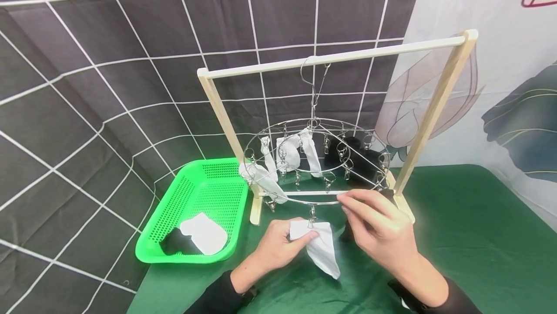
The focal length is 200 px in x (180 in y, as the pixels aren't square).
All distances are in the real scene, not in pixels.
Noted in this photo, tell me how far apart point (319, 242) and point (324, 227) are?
4.2 centimetres

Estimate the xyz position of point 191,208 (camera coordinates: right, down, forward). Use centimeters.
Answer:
(-27.5, 18.6, 66.9)

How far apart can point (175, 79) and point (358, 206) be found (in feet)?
1.701

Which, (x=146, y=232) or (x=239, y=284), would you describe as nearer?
(x=239, y=284)

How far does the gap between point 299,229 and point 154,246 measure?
0.401 metres

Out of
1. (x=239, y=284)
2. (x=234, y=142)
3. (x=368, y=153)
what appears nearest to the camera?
(x=239, y=284)

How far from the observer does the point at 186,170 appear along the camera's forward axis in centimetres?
69.8

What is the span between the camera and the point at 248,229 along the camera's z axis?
1.908ft

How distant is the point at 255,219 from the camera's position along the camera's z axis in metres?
0.601

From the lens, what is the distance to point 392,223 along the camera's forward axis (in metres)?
0.280

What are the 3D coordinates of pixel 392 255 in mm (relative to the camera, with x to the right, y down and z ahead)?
(163, 151, 284)

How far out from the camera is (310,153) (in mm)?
629

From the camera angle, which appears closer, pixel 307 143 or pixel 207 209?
pixel 307 143

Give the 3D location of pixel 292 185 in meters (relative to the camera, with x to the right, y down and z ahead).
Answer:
(0.059, 0.106, 0.708)

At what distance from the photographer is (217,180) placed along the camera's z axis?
768 mm

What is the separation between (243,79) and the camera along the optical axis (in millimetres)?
499

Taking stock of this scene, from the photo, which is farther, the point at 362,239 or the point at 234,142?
the point at 234,142

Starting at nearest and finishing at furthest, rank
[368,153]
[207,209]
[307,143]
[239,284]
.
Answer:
[239,284], [368,153], [307,143], [207,209]

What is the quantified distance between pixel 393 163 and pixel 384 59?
365 mm

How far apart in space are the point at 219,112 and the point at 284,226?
283mm

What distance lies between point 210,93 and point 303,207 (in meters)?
0.455

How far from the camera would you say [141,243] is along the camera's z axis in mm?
502

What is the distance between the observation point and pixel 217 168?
2.506ft
